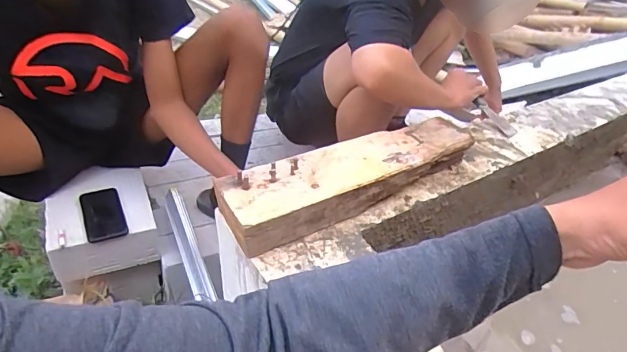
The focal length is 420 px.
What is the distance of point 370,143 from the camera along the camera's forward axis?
0.755 metres

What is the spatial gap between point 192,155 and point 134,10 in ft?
1.240

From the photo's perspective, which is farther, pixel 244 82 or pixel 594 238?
pixel 244 82

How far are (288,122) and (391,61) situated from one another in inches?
22.01

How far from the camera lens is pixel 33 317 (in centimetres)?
22.6

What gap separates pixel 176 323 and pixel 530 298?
2.609ft

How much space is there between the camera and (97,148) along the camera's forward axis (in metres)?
1.015

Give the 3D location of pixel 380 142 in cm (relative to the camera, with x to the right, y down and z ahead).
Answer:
(12.4, -6.1, 75.5)

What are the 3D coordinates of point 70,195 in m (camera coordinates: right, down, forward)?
(-0.574, 0.047, 1.018)

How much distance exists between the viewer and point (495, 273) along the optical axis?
28.3 centimetres

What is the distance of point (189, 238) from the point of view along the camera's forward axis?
1.083m

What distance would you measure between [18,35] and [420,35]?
97.7 centimetres

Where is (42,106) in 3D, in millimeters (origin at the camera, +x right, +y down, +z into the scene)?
(-587, -151, 943)

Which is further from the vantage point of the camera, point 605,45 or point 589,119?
point 605,45

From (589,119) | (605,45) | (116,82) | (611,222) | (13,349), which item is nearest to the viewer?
(13,349)

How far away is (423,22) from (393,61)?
1.723 ft

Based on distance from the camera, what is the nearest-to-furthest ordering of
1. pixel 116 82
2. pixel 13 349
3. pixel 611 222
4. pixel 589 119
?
1. pixel 13 349
2. pixel 611 222
3. pixel 116 82
4. pixel 589 119

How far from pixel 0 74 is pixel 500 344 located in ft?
3.630

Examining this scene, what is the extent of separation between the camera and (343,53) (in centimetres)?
101.9

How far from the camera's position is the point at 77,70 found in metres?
0.918

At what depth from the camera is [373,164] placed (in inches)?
27.45

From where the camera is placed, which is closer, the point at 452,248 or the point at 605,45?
the point at 452,248

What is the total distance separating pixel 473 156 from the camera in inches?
34.10
